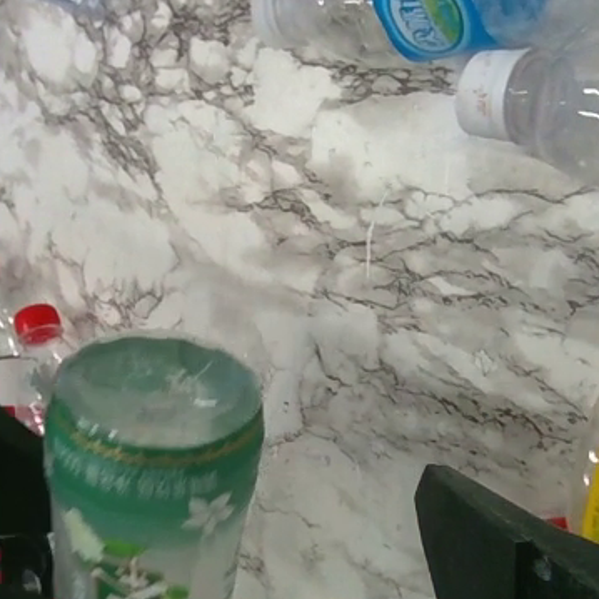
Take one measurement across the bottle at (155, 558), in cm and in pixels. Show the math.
Real span ≈ 5.7 cm
Edges: (54, 558), (236, 558)
Apparent span = 236 − 54 = 182 px
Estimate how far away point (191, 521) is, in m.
0.20
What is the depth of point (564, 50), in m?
0.26
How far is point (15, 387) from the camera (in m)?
0.53
